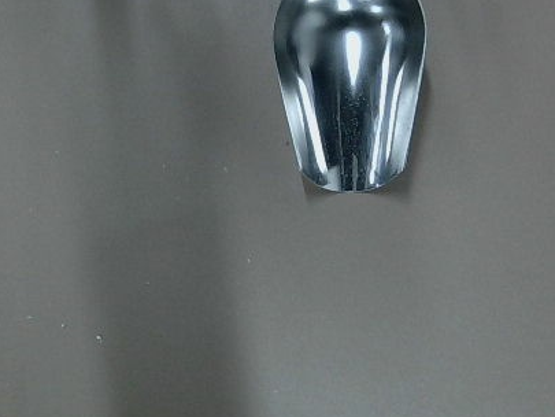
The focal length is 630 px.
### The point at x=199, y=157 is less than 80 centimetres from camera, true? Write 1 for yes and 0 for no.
1

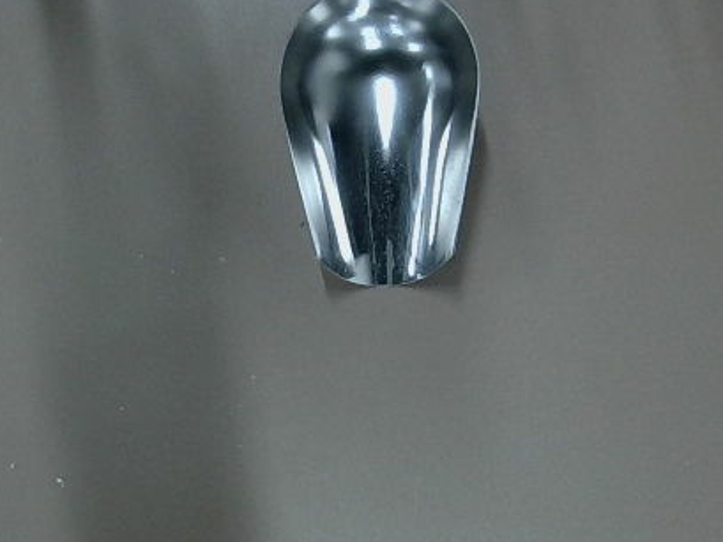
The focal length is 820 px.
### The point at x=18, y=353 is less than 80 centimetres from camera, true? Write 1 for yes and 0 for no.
1

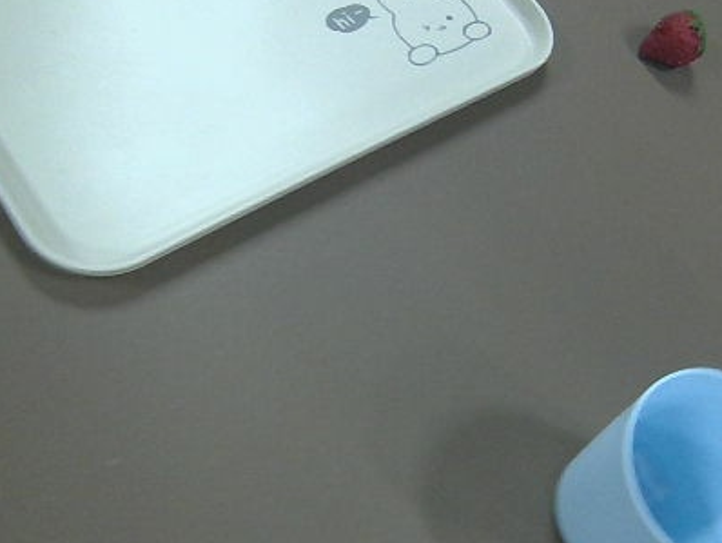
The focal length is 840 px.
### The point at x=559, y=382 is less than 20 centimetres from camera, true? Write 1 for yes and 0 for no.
0

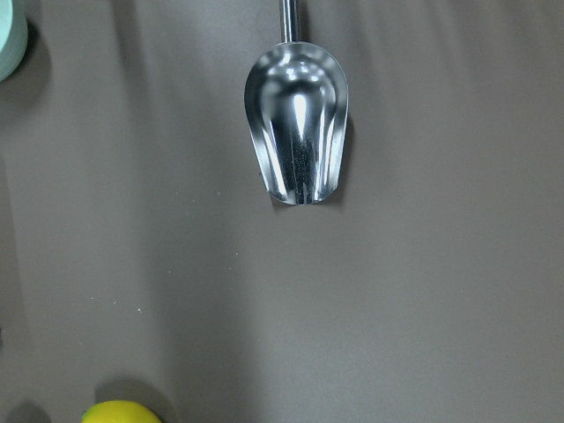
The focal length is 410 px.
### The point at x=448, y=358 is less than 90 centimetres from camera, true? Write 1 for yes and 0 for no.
1

